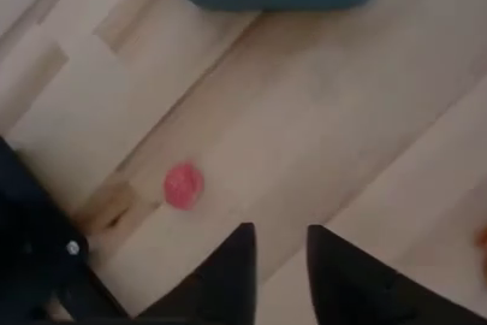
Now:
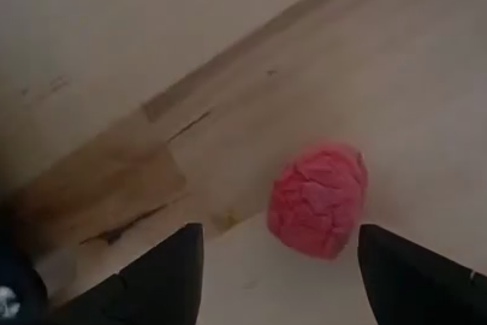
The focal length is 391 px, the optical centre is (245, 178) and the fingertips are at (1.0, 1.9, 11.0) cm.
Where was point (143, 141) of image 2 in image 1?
[119, 181]
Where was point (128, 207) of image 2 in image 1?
[117, 209]
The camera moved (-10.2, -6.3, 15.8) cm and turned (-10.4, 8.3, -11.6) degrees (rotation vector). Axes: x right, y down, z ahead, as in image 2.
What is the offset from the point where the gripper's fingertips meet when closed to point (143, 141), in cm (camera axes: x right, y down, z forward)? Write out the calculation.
Same point in image 1: (119, 181)
Lens distortion: small
Without the rotation = (119, 181) rotated by (10.4, -8.3, 11.6) degrees = (59, 74)
Parallax in x = 59 - 143 = -84 px
Pixels from centre = 59 - 245 = -186 px
Depth = (focal length * move right - pixels from centre * move ahead) / parallax = (391 * (-10.2) - (-186) * 15.8) / (-84) = (-3988.2 - (-2938.8)) / (-84) = -1049.4 / (-84) = 12.5 cm
Right of the camera = (x - centre x) * depth / focal length = (143 - 245) * 12.5 / 391 = -3.3 cm
Down from the camera = (y - centre y) * depth / focal length = (141 - 178) * 12.5 / 391 = -1.2 cm
From the fingertips = (right, down, depth) - fingertips = (-3.3, -1.2, 12.5) - (1.0, 1.9, 11.0) = (-4.3, -3.1, 1.5) cm
Would closing now pinch that exact spot? no
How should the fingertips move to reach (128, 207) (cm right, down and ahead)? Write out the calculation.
Same point in image 1: (117, 209)
Lens distortion: small
Without the rotation = (117, 209) rotated by (10.4, -8.3, 11.6) degrees = (53, 104)
Parallax in y = 104 - 207 = -103 px
Pixels from centre = 104 - 178 = -74 px
Depth = (focal length * move down - pixels from centre * move ahead) / parallax = (391 * (-6.3) - (-74) * 15.8) / (-103) = (-2463.3 - (-1169.2)) / (-103) = -1294.1 / (-103) = 12.6 cm
Right of the camera = (x - centre x) * depth / focal length = (128 - 245) * 12.6 / 391 = -3.8 cm
Down from the camera = (y - centre y) * depth / focal length = (207 - 178) * 12.6 / 391 = 0.9 cm
From the fingertips = (right, down, depth) - fingertips = (-3.8, 0.9, 12.6) - (1.0, 1.9, 11.0) = (-4.8, -1.0, 1.6) cm
Would closing now pinch that exact spot? no
